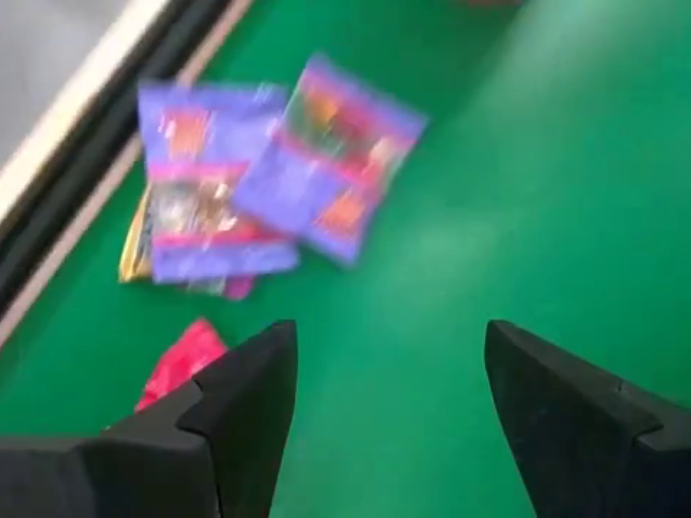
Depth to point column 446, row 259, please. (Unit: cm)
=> 26.7 centimeters.
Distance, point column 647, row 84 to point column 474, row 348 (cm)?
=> 19.9 centimeters.
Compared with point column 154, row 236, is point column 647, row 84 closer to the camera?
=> No.
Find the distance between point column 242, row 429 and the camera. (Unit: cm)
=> 6.8 centimeters.
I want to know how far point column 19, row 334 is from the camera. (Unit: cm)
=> 24.3 centimeters.
